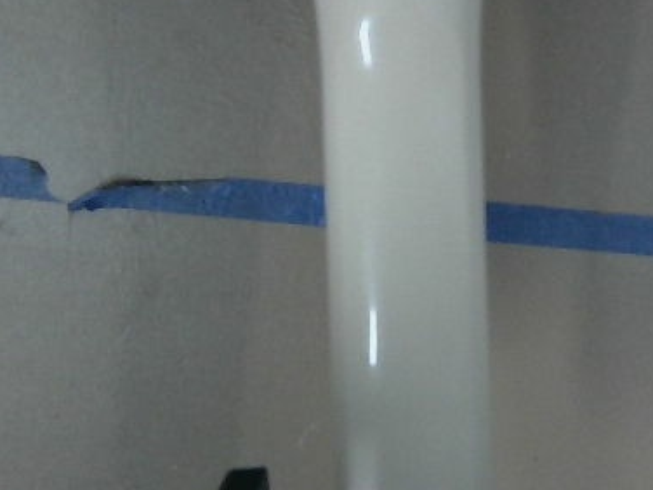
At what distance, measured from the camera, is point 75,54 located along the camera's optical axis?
0.176m

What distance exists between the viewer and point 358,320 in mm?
118

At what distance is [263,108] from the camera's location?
177mm

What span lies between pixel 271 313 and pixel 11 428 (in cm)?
7.6

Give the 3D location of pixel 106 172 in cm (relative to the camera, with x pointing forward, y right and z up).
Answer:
(18.7, -4.9, 1.6)

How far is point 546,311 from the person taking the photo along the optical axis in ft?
0.622

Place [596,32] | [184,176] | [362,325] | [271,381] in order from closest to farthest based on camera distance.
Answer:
[362,325] → [596,32] → [184,176] → [271,381]

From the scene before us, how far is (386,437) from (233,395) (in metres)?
0.095

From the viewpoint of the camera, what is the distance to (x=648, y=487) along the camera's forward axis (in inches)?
8.19

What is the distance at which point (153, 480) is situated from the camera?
0.222 meters

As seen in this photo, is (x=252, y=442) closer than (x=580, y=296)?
No

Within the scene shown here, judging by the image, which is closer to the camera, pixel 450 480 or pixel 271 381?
pixel 450 480

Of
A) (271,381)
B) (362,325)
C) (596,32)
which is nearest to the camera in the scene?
(362,325)

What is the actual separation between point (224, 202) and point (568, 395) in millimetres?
96

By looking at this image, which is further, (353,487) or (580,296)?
(580,296)

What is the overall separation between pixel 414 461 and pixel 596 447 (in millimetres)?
104

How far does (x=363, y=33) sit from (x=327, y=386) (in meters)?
0.114

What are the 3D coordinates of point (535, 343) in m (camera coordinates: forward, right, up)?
(0.193, 0.051, -0.024)

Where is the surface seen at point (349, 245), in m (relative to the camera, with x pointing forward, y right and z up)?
(0.118, 0.003, 0.000)

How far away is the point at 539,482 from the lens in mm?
210

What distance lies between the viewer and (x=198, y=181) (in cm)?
18.5

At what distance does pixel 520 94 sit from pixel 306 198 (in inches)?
2.09

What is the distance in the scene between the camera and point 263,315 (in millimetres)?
198
